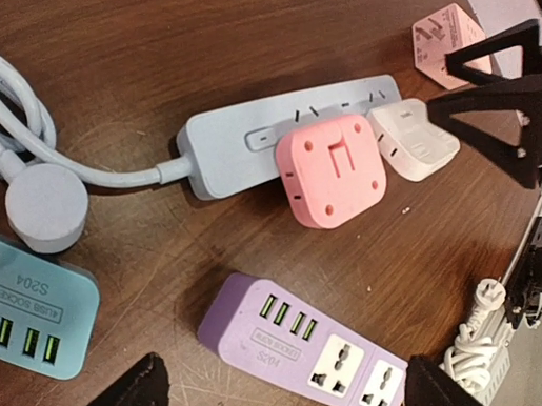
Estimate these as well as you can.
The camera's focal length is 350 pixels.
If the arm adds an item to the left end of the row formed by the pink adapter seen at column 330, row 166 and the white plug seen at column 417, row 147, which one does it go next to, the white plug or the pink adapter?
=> the pink adapter
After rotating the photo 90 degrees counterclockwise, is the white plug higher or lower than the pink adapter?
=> higher
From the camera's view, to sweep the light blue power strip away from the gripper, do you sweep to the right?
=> no
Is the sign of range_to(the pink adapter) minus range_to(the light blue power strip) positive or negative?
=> positive
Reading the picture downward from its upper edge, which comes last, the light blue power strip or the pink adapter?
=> the light blue power strip
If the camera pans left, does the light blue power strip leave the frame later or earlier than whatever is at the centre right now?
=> later
